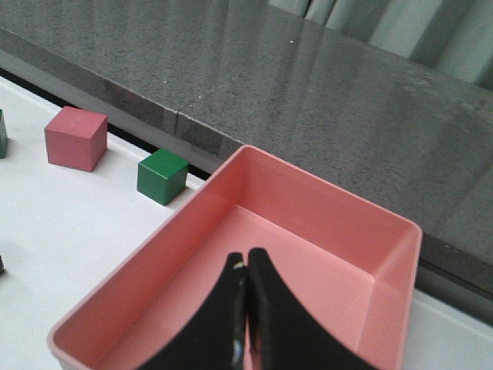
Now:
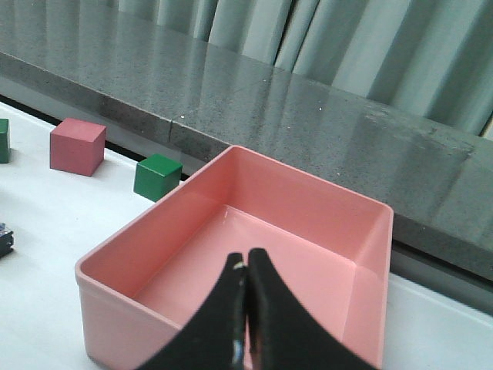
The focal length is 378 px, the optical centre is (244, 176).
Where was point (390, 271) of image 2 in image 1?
[415, 289]
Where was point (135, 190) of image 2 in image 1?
[138, 189]
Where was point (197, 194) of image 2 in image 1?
[199, 211]
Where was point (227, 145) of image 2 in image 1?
[238, 143]
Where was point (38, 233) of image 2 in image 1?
[31, 249]
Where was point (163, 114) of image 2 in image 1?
[169, 103]
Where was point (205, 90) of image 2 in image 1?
[220, 63]
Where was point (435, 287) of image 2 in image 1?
[462, 308]
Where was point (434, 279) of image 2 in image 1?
[462, 301]
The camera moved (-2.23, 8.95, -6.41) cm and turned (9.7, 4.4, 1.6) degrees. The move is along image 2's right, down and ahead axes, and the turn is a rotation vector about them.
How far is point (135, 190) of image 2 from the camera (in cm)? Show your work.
Match in image 1: (138, 189)
Lens distortion: small
With the camera's turn undone = (138, 189) rotated by (-9.7, -4.4, -1.6) degrees = (105, 259)
Parallax in y = 259 − 190 = 69 px
Pixels from centre = 259 − 176 = 83 px
Depth = (focal length × move down − pixels from centre × move ahead) ÷ parallax = (378 × 8.95 − 83 × (-6.41)) ÷ 69 = (3383.1 − (-532.03)) ÷ 69 = 3915.13 ÷ 69 = 56.7 cm
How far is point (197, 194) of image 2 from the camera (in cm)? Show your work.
Match in image 1: (199, 211)
Lens distortion: small
With the camera's turn undone = (199, 211) rotated by (-9.7, -4.4, -1.6) degrees = (169, 280)
Parallax in y = 280 − 194 = 86 px
Pixels from centre = 280 − 176 = 104 px
Depth = (focal length × move down − pixels from centre × move ahead) ÷ parallax = (378 × 8.95 − 104 × (-6.41)) ÷ 86 = (3383.1 − (-666.64)) ÷ 86 = 4049.74 ÷ 86 = 47.1 cm
